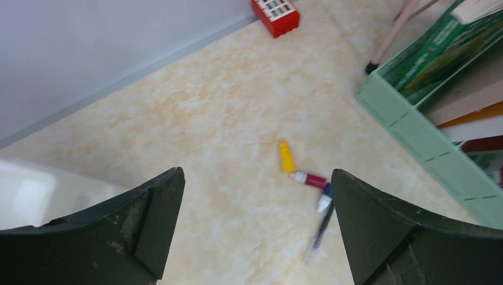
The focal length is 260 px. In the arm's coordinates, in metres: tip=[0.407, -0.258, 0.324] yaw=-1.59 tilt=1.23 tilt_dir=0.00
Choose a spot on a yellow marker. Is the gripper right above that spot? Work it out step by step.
Yellow marker: pixel (285, 154)
Where the gripper would land: (263, 218)
Error right in the picture: about 0.040 m
Error up in the picture: about 0.105 m
Picture right, in the arm's axes = (cos(yaw), sin(yaw)) = (cos(-1.59), sin(-1.59)) = (-0.019, -1.000)
Picture up, in the arm's axes = (-sin(yaw), cos(yaw)) = (1.000, -0.019)
Move = error right * picture right + error up * picture up = 0.040 * (-0.019, -1.000) + 0.105 * (1.000, -0.019) = (0.104, -0.042) m
Target = tip + move = (0.407, -0.258) + (0.104, -0.042) = (0.511, -0.300) m
Distance to move = sqrt(0.104^2 + (-0.042)^2) = 0.112 m
Lined up (within 0.02 m)? 0.112 >= 0.02, so no
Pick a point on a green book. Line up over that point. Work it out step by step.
Green book: pixel (472, 23)
Where the gripper would land: (263, 218)
Error right in the picture: about 0.247 m
Error up in the picture: about 0.200 m
Picture right, in the arm's axes = (cos(yaw), sin(yaw)) = (cos(-1.59), sin(-1.59)) = (-0.019, -1.000)
Picture up, in the arm's axes = (-sin(yaw), cos(yaw)) = (1.000, -0.019)
Move = error right * picture right + error up * picture up = 0.247 * (-0.019, -1.000) + 0.200 * (1.000, -0.019) = (0.195, -0.251) m
Target = tip + move = (0.407, -0.258) + (0.195, -0.251) = (0.602, -0.509) m
Distance to move = sqrt(0.195^2 + (-0.251)^2) = 0.318 m
Lined up to begin with (within 0.02 m)? 0.318 >= 0.02, so no
